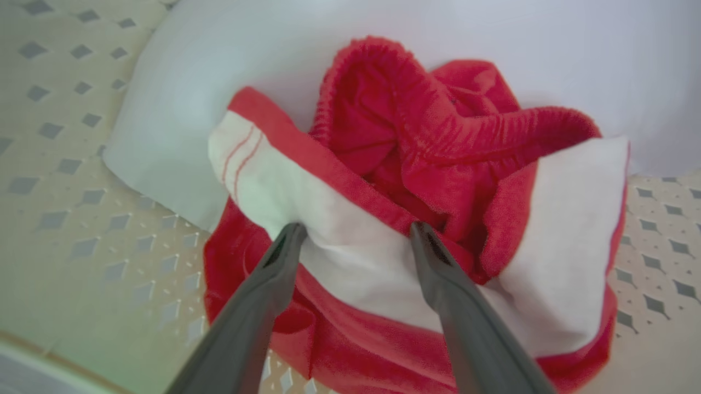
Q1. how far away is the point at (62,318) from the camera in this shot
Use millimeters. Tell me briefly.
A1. The camera is separated from the point at (62,318) by 82 millimeters.

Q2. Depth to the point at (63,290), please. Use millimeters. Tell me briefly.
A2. Seen from the camera, the point at (63,290) lies at a depth of 85 millimeters.

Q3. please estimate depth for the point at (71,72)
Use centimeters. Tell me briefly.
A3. The z-distance from the camera to the point at (71,72) is 9.0 centimeters.

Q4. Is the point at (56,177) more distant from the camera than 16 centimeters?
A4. no

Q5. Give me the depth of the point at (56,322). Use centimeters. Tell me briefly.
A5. The point at (56,322) is at a depth of 8.0 centimeters.

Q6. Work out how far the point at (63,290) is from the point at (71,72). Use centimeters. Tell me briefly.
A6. The Euclidean distance from the point at (63,290) to the point at (71,72) measures 7.7 centimeters.

